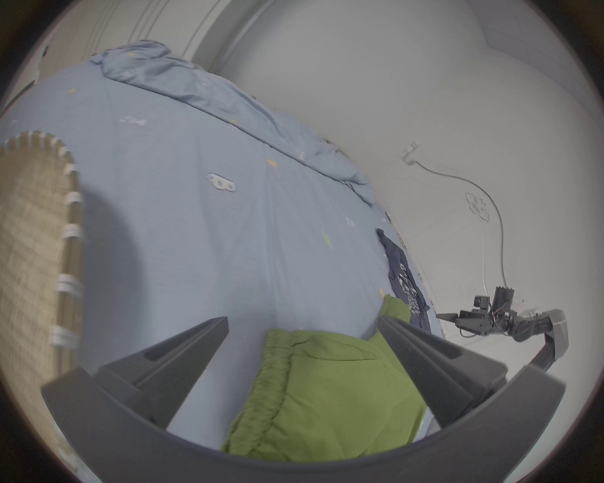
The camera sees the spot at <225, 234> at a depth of 7.7 in.
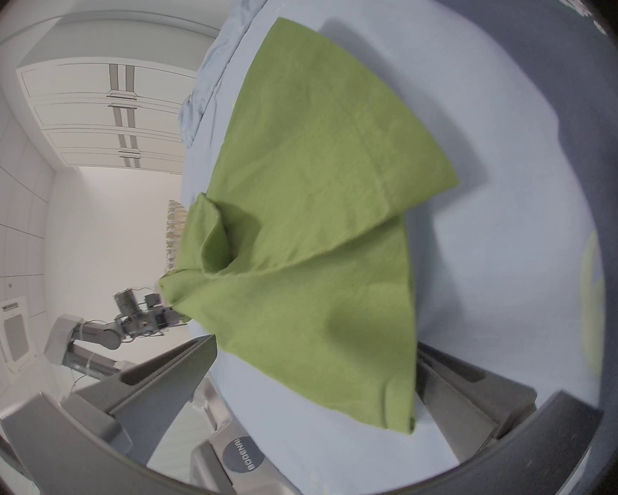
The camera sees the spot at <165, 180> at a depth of 76.5 in.
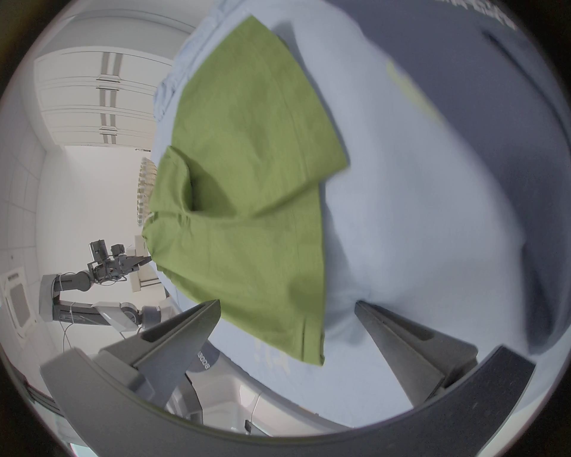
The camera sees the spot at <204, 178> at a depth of 6.1 in.
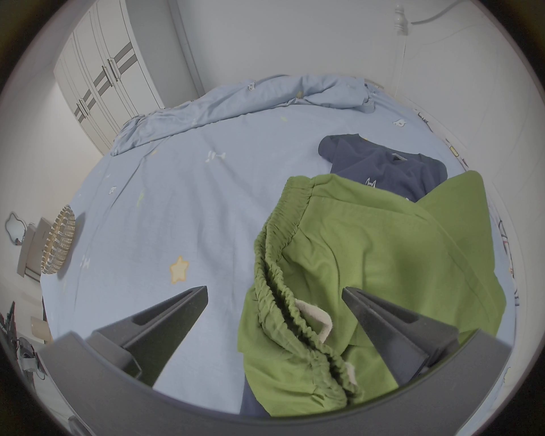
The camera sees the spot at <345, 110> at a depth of 14.8 in.
